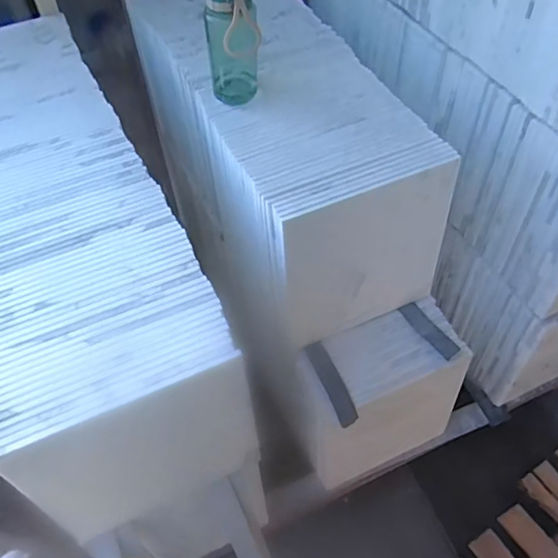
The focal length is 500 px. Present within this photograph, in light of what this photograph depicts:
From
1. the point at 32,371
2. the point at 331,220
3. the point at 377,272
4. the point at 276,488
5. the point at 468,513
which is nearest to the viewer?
the point at 32,371

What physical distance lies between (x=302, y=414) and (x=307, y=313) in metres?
0.23

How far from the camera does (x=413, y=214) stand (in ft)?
2.71

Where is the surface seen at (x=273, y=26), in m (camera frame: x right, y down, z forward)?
(-0.014, -0.482, 1.001)

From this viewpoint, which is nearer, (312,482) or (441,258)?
(312,482)

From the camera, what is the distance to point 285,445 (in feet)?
3.27

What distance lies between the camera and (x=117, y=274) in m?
0.65

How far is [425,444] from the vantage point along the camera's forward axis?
112.7 cm

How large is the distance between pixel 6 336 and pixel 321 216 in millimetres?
453

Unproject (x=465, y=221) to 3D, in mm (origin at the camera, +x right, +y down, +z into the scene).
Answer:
(374, -114, 1061)

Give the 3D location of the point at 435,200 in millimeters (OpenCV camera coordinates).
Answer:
(245, -122, 824)

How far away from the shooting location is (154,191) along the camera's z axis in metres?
0.74

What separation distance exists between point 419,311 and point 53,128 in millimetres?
729

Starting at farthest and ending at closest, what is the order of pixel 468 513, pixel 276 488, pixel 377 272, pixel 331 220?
pixel 468 513, pixel 276 488, pixel 377 272, pixel 331 220

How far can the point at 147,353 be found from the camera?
1.943 ft

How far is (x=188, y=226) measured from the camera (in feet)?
4.59

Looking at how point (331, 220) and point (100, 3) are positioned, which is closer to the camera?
point (331, 220)

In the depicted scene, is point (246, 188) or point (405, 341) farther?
point (405, 341)

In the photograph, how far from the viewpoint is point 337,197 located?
0.74 meters

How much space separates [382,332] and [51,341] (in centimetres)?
59.9

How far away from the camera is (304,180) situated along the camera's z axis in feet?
2.51

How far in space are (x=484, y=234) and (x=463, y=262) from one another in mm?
99

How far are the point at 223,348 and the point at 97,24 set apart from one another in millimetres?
1062
